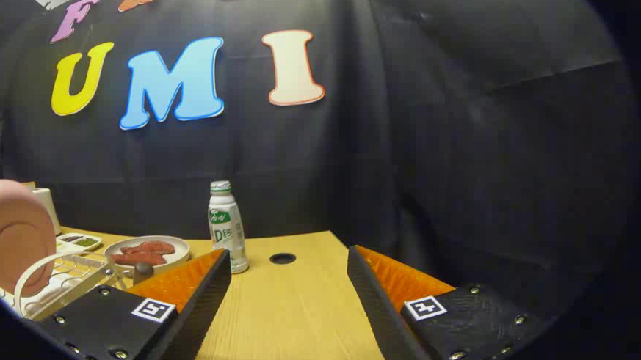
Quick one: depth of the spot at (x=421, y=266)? 59.5 centimetres
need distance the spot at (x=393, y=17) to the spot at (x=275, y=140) 61.9 centimetres
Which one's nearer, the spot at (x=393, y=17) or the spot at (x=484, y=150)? The spot at (x=484, y=150)
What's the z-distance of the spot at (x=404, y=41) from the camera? 58.7 centimetres
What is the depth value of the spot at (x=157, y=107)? 54.3 centimetres
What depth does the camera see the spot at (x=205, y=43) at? 56.2 centimetres
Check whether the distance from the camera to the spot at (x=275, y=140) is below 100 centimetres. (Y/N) Y
